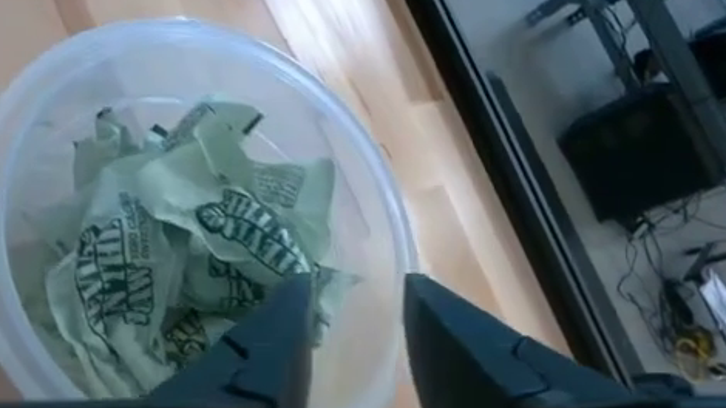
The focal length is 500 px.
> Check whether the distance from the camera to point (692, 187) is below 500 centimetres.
yep
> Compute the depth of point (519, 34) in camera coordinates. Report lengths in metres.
around 2.709 metres
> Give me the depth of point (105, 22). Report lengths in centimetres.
around 20.2 centimetres
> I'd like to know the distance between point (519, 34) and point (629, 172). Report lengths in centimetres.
around 89.7 centimetres
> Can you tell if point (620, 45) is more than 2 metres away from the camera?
yep
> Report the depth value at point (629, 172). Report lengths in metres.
around 2.387 metres
